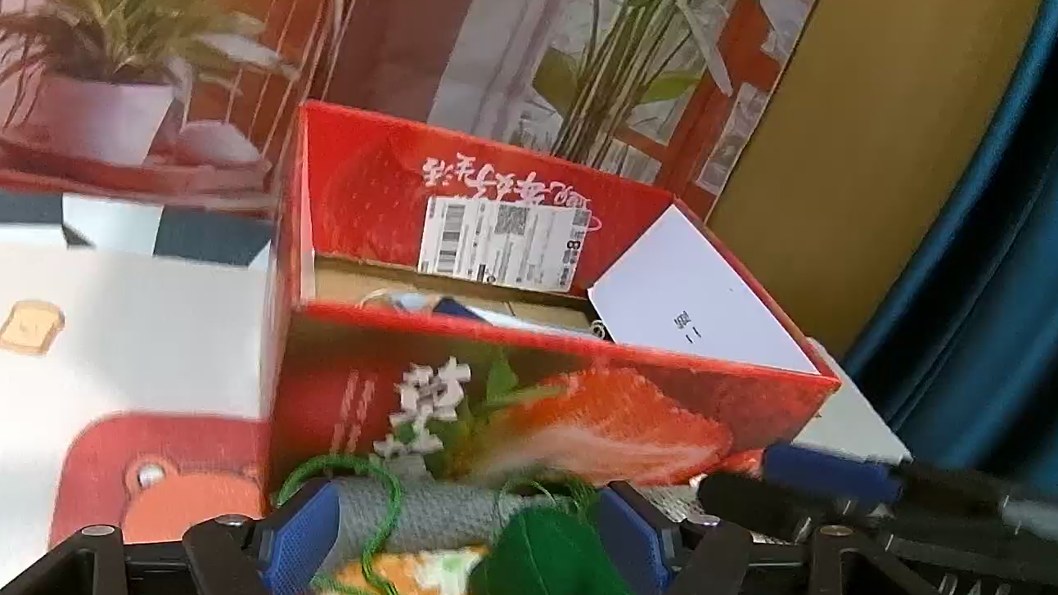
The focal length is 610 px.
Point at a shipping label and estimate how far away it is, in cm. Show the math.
Location: (503, 240)
Endpoints: (499, 287), (507, 201)
Span in the image = √((507 - 499)² + (287 - 201)²) = 86 px
Real span ≈ 6.4 cm
Distance from the camera = focal length × real span / span in the image = 610 × 6.4 / 86 = 45.4 cm
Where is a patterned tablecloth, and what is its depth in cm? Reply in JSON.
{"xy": [29, 367], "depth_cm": 24.1}
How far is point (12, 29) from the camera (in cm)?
38.8
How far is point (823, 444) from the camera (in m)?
0.452
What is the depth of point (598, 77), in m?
0.579
